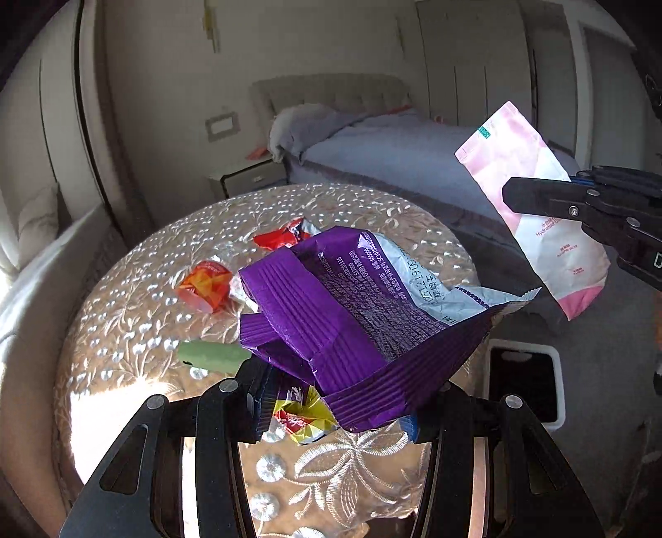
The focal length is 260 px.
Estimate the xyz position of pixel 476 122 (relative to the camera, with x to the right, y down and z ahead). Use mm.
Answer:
(1875, -2005, 2444)

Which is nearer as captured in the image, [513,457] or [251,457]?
[513,457]

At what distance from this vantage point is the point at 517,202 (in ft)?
0.318

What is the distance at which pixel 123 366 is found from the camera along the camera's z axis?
23.5cm

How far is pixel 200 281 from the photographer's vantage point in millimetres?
284

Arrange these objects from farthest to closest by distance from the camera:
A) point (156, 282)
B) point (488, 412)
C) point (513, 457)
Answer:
point (156, 282)
point (488, 412)
point (513, 457)

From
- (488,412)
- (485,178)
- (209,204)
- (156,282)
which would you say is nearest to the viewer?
(488,412)

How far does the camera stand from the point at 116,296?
0.364 m

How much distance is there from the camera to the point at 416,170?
0.939 m

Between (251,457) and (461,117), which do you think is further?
(461,117)

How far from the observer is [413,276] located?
0.092 m

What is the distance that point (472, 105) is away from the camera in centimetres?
233.5

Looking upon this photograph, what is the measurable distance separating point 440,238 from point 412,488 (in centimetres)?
32.9

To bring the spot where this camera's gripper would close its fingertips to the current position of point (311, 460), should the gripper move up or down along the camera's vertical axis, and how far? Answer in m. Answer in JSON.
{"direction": "down", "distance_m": 0.101}

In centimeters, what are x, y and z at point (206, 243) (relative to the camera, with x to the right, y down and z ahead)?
(-24.7, -6.7, 45.9)

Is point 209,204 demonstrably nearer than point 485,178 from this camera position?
No

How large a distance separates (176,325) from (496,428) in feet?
1.128

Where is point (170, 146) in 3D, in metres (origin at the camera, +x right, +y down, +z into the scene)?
(-1.139, -0.931, 1.367)

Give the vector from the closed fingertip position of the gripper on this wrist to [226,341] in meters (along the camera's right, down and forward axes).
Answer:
(-0.116, 0.036, 0.130)

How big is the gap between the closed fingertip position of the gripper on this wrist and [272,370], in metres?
0.051

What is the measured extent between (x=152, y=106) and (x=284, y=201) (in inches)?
63.03

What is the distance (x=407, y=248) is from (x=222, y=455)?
345mm

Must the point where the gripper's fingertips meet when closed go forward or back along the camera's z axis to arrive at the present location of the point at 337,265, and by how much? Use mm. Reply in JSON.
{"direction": "back", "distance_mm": 34}

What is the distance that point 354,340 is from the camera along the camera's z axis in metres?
0.071

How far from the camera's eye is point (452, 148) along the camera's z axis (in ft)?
3.330

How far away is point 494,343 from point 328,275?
0.529m

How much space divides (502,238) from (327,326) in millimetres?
909
